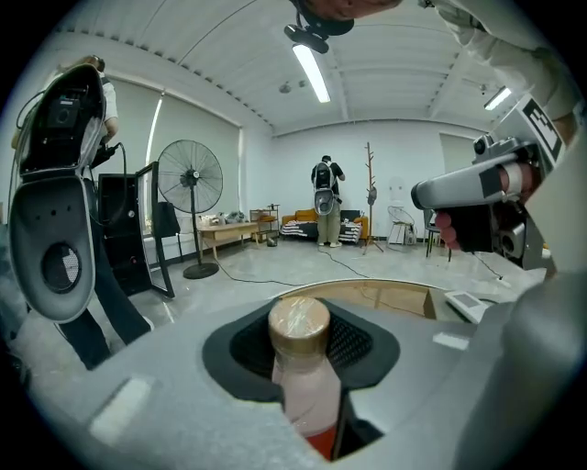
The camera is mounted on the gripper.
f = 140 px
- the floor fan @ (189, 178) z-depth (feet): 3.7
